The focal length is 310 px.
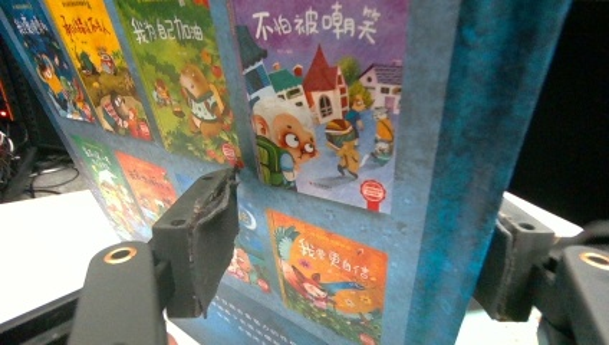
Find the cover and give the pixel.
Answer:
(309,108)

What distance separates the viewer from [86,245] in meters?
0.350

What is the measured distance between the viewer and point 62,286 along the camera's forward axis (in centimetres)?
29.2

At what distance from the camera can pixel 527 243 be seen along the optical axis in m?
0.070

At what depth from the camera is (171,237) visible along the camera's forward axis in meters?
0.070

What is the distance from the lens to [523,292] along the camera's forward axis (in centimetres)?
7.3

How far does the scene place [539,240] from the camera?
70mm
